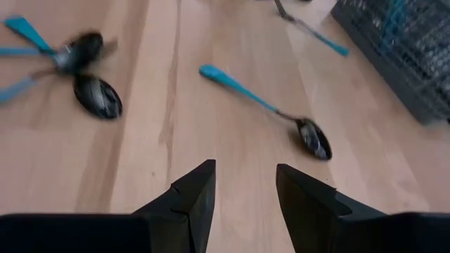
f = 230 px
Is the dark spoon at [97, 97] rightward of where the gripper currently is? no
Is the light-blue handle at [209, 71] rightward of where the gripper currently is? no
Tool tip moves 400 millimeters along its heading. Still short of the light-blue handle at [209, 71] afterwards? no
